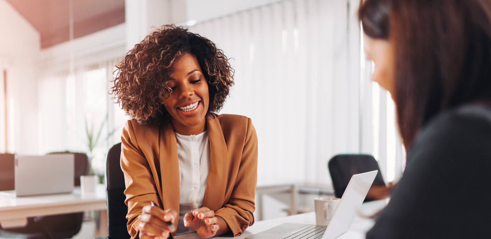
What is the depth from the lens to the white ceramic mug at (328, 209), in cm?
124.1
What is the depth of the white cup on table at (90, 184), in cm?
236.5
